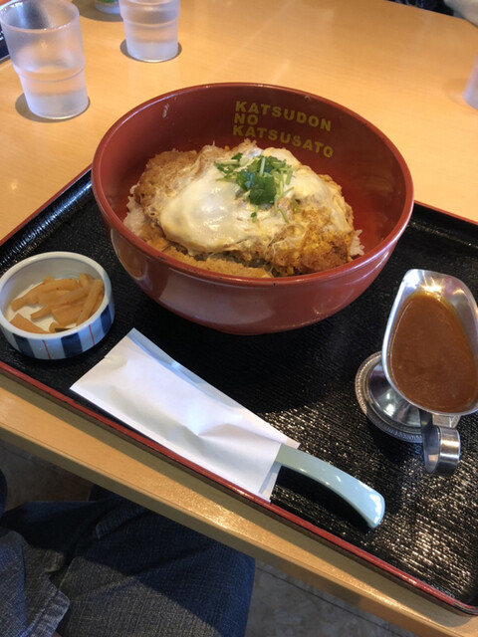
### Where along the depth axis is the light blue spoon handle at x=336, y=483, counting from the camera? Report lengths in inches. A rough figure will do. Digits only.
13

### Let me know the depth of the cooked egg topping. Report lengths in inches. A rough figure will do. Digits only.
16

